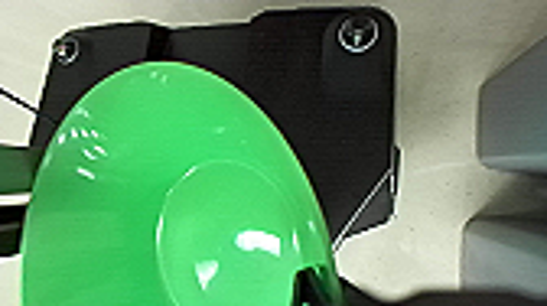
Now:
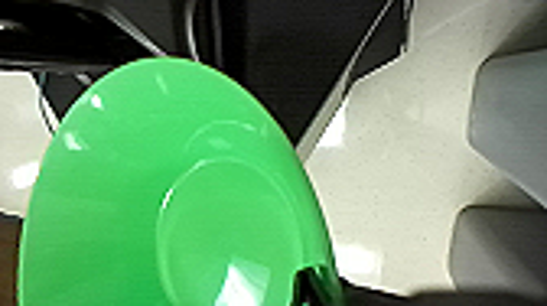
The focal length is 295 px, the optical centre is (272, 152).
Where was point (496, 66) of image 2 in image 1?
[481, 232]
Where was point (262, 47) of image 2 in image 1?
hidden
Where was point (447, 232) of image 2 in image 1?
out of view
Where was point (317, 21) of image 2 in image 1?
hidden
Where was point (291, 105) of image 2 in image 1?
hidden
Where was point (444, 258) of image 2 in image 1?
out of view
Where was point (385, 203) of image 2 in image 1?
out of view
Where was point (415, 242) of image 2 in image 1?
out of view
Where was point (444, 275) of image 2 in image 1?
out of view
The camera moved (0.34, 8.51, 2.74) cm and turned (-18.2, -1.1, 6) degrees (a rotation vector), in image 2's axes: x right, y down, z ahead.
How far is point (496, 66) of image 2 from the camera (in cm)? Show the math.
Match in image 1: (481, 232)
Lens distortion: small
With the camera's turn undone = (481, 232) rotated by (18.2, 1.1, -6) degrees = (487, 115)
Shift in y = 115 − 66 = 49 px
Pixels from centre = 115 − 152 = -37 px
Depth = (focal length × move down − pixels from centre × move ahead) / shift = (295 × 8.51 − (-37) × 2.74) / 49 = (2510.45 − (-101.38)) / 49 = 2611.83 / 49 = 53.3 cm
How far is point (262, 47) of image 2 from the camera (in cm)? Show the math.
Match in image 1: hidden, so can't triangulate
Depth ≈ 38.0 cm
